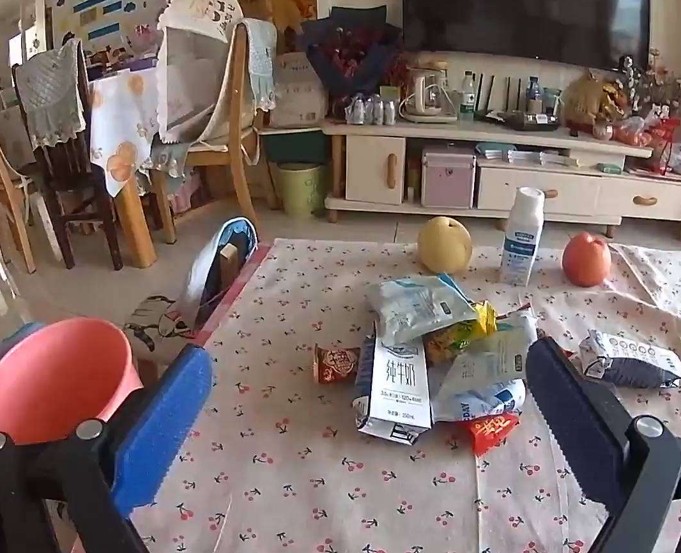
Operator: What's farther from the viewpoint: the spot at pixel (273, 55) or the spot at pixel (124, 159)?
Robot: the spot at pixel (273, 55)
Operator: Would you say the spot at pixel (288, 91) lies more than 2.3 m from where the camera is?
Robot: no
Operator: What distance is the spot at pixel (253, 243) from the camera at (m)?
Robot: roughly 0.79 m
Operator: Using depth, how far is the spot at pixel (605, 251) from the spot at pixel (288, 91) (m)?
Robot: roughly 1.51 m
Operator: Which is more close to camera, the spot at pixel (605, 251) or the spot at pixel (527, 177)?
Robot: the spot at pixel (605, 251)
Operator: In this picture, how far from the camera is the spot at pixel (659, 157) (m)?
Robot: roughly 1.24 m
